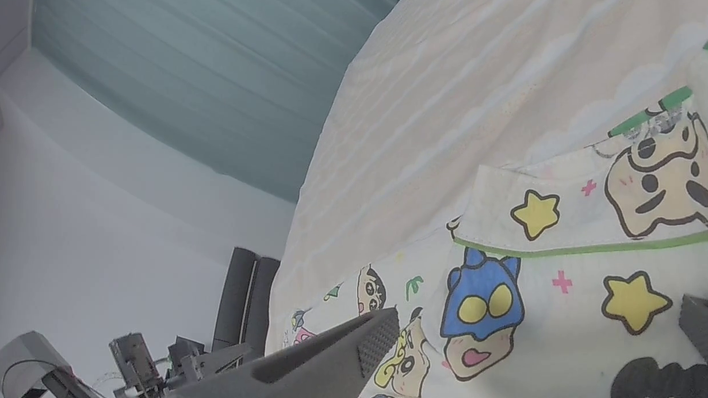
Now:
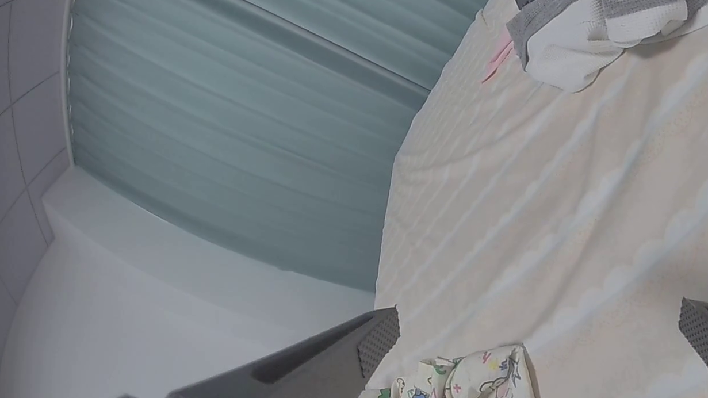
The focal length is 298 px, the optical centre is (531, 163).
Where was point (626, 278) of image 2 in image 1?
[552, 146]
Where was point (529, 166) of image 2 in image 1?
[473, 45]
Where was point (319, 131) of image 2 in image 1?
[275, 27]
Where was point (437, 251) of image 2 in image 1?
[361, 144]
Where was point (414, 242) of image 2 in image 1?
[343, 140]
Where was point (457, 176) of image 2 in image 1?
[399, 68]
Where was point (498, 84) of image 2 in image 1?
out of view
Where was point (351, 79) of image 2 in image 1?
out of view
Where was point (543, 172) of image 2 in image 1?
[485, 48]
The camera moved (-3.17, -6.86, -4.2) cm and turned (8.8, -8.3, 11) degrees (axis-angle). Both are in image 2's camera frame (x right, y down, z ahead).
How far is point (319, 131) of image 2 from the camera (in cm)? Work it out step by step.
Match in image 1: (275, 27)
Lens distortion: too large to triangulate
Depth by eye ≈ 138.1 cm
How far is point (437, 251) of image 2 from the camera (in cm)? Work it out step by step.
Match in image 1: (361, 144)
Lens distortion: too large to triangulate
Depth by eye ≈ 48.8 cm
